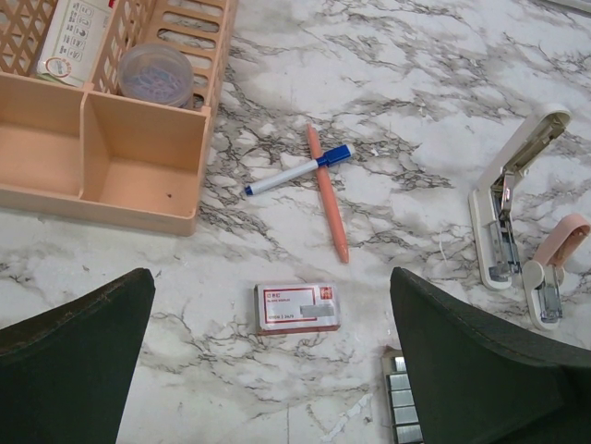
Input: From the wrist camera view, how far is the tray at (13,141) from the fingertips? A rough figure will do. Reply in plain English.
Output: 11 in away.
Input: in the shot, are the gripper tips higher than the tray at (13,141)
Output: No.
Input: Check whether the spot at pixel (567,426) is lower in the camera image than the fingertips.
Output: Yes.
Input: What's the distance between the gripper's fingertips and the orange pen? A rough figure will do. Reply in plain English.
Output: The orange pen is 9 in away.
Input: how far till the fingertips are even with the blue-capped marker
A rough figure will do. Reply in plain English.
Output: Approximately 8 in.
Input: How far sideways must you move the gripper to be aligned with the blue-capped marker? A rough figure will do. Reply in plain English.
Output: 2 in to the right to line up with the blue-capped marker.
